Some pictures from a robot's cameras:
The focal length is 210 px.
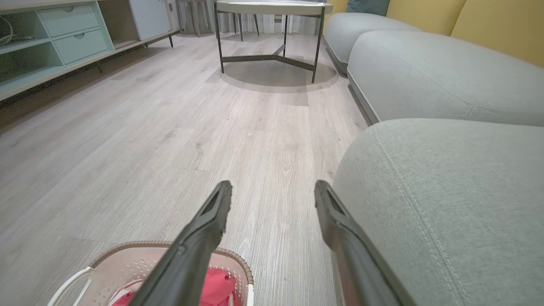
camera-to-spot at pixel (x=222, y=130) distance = 993 mm
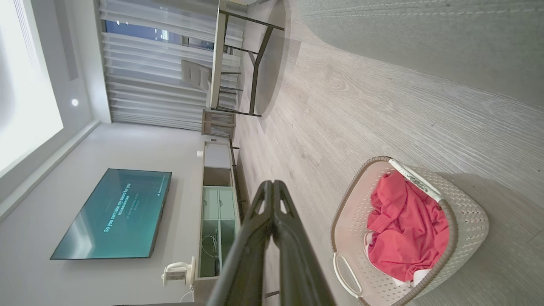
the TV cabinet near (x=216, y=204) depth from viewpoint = 1969 mm
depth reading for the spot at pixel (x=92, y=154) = 3072 mm
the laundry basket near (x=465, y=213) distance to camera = 315 mm
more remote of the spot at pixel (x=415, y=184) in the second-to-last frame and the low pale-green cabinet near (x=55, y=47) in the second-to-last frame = the low pale-green cabinet near (x=55, y=47) in the second-to-last frame
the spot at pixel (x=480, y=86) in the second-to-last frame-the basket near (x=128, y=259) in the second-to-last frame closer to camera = the basket near (x=128, y=259) in the second-to-last frame
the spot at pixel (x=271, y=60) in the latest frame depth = 1729 mm
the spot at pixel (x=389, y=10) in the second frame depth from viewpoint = 201 mm
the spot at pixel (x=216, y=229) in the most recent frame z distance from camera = 1880 mm
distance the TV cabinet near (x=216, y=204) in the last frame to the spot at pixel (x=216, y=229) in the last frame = 219 mm
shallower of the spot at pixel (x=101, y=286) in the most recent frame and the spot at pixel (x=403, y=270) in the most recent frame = the spot at pixel (x=403, y=270) in the most recent frame
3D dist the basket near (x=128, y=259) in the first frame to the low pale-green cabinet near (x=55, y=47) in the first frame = 1483 mm
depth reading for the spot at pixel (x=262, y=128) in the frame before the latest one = 1006 mm
